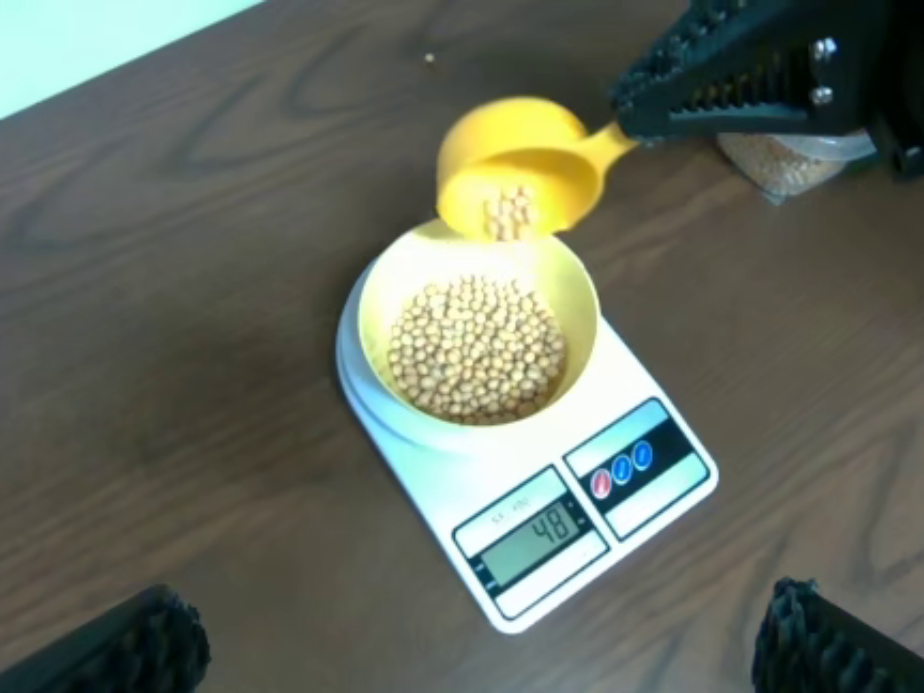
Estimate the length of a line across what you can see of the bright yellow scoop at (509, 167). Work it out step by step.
Real size ≈ 6.2 cm
Edge pixels: (439, 167), (608, 167)
Apparent size = 608 - 439 = 169 px
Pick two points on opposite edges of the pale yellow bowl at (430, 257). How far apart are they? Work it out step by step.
Real size ≈ 11.9 cm
Edge pixels: (359, 311), (594, 346)
Apparent size = √((594 - 359)² + (346 - 311)²) = 238 px
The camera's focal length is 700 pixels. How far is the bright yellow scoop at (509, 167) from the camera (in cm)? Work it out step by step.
Distance from the camera = focal length × real size / apparent size = 700 × 6.2 / 169 = 25.7 cm
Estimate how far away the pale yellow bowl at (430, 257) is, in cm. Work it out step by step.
Distance from the camera = focal length × real size / apparent size = 700 × 11.9 / 238 = 35.0 cm
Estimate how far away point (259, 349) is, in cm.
42.3
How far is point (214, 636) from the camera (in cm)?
35.9
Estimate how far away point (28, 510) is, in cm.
37.9
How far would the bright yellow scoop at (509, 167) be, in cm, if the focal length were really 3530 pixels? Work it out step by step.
Distance from the camera = focal length × real size / apparent size = 3530 × 6.2 / 169 = 129.5 cm
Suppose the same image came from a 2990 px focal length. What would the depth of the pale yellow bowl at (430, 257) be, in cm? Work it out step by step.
Distance from the camera = focal length × real size / apparent size = 2990 × 11.9 / 238 = 149.5 cm
